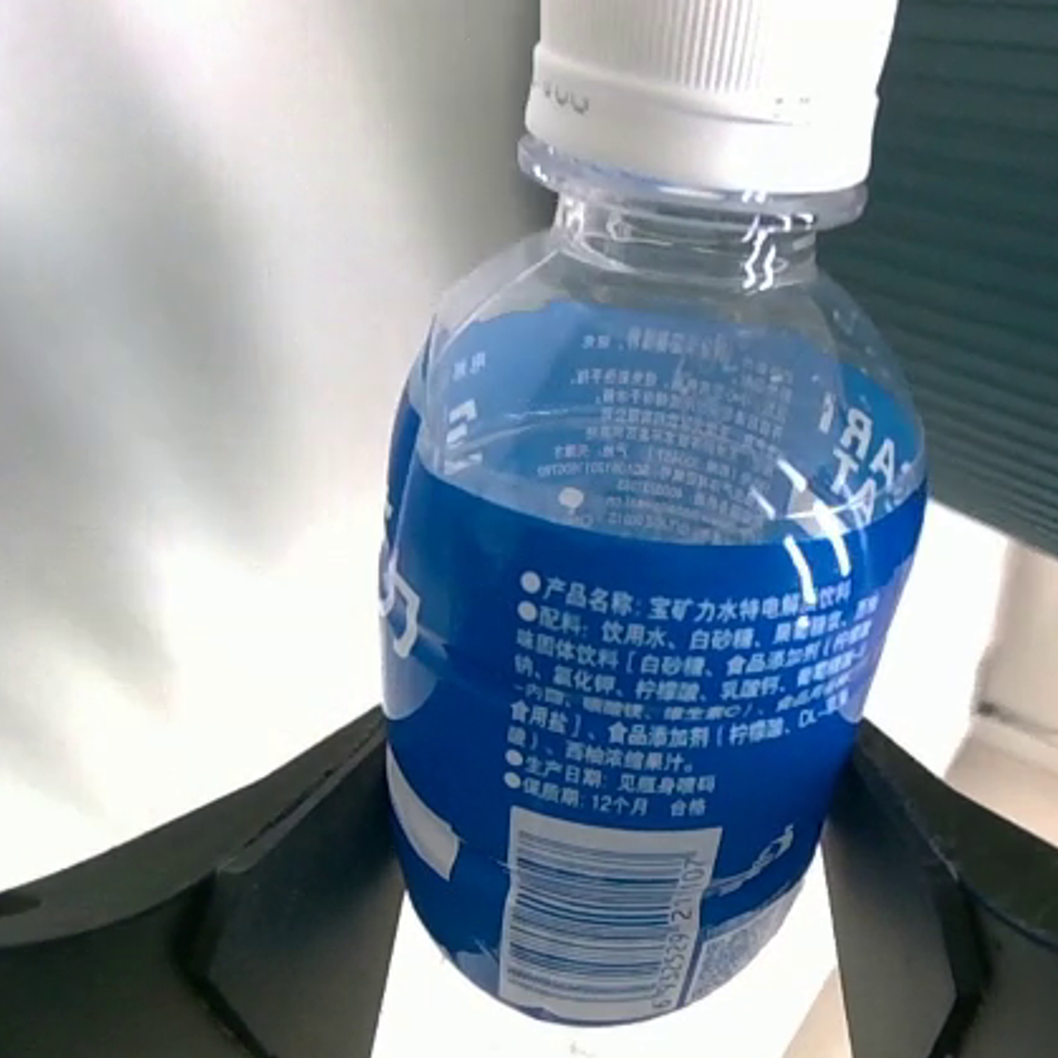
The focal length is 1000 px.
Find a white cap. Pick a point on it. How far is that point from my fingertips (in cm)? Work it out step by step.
Where the fingertips would meet: pixel (616, 727), depth ≈ 14.9 cm
White cap: pixel (708, 77), depth ≈ 8.7 cm
Ahead = object depth - fingertip depth = 8.7 - 14.9 = -6.2 cm
Right of the fingertips ≈ 1.0 cm
Down from the fingertips ≈ -6.5 cm
Total distance = sqrt(ahead^2 + right^2 + down^2) = sqrt((-6.2)^2 + 1.0^2 + (-6.5)^2) = 9.0 cm
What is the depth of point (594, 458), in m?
0.09
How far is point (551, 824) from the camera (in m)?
0.10
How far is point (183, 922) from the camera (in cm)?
6.9
